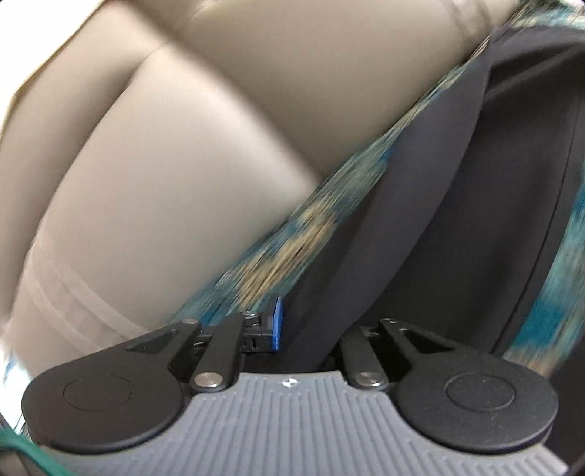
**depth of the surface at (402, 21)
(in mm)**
about 208 mm

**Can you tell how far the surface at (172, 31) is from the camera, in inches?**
about 8.8 in

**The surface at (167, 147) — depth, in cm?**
about 22.5 cm

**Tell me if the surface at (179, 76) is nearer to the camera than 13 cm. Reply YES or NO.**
NO

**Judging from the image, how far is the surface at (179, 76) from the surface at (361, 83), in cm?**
about 17.8 cm

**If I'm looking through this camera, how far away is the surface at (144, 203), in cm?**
about 23.2 cm

